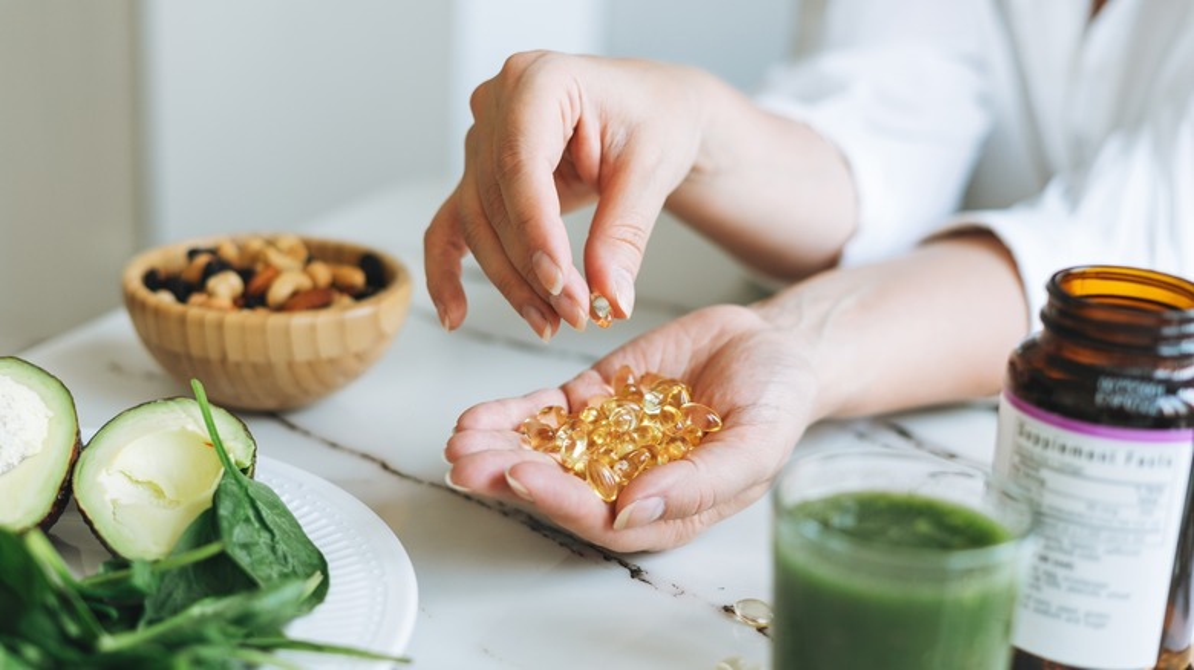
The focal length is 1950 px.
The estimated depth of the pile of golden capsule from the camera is 786 millimetres.
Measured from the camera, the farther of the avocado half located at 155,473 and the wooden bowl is the wooden bowl.
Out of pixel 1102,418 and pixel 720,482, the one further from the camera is pixel 720,482.
